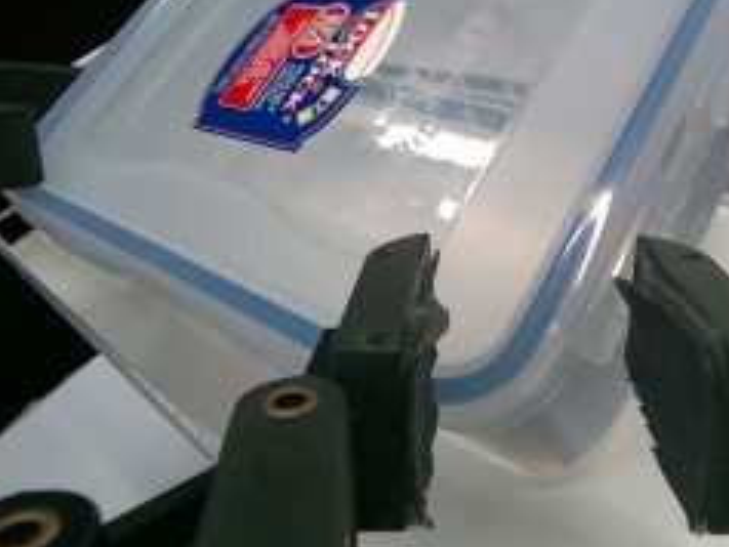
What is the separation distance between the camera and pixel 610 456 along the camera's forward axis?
1.123 ft

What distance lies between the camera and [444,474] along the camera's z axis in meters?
0.376

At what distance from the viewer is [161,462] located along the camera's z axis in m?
0.484

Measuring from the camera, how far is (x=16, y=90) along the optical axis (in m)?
0.261

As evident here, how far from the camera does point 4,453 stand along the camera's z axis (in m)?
0.550

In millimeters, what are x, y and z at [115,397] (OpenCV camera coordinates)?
(-186, 95, 548)

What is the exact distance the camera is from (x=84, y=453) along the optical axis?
51.9 centimetres

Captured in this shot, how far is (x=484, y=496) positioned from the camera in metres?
0.358

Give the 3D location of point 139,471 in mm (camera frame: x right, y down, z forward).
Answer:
(-149, 134, 486)

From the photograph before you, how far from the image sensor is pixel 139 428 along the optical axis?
0.516m

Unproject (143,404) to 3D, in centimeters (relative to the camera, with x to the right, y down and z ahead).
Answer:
(-16.1, 9.7, 53.1)

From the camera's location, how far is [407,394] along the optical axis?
74mm
